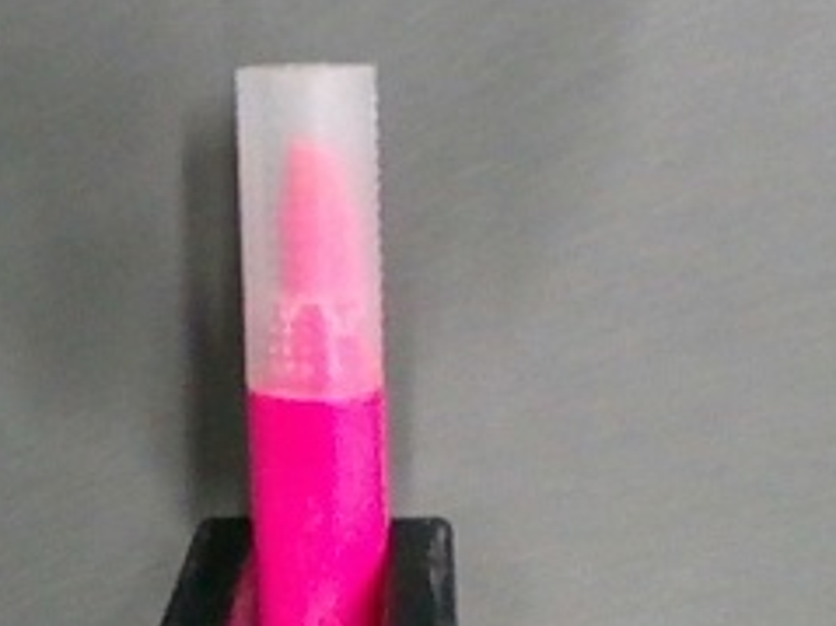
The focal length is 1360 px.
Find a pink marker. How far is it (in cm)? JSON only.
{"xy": [306, 117], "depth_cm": 14.7}
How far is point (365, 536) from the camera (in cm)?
14.7
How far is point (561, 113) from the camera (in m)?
0.176
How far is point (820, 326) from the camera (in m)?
0.182
